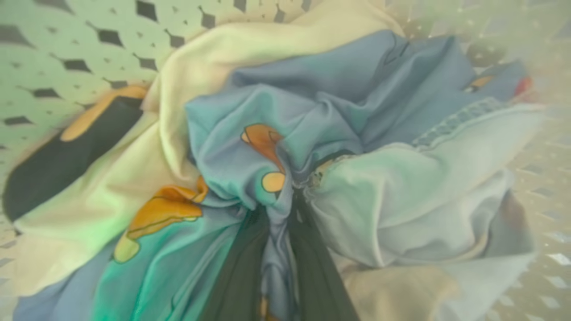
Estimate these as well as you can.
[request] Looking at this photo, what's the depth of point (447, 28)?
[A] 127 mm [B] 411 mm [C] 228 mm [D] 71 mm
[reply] A
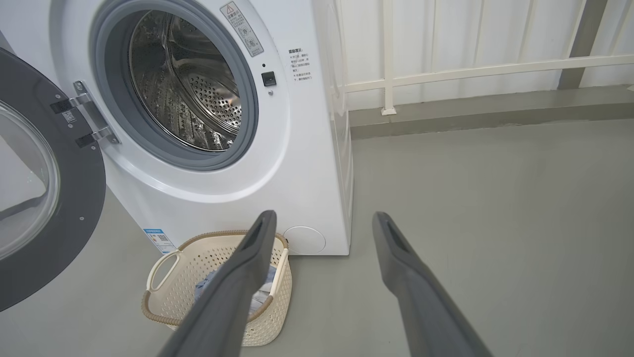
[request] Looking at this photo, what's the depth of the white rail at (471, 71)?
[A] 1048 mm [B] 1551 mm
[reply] A
